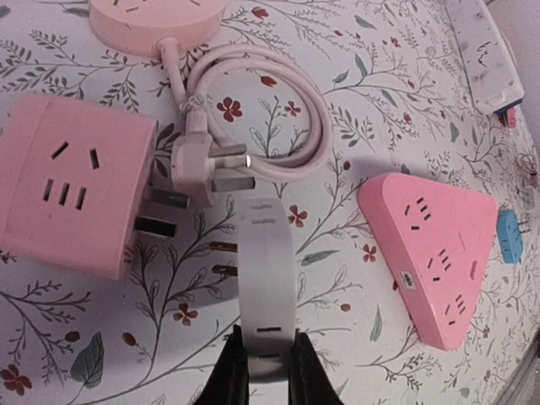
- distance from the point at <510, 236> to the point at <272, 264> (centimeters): 36.3
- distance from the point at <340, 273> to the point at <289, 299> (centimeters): 11.3
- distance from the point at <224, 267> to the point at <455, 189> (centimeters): 17.5
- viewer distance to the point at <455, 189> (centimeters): 18.6
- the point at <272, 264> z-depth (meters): 0.077
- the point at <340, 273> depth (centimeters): 17.9
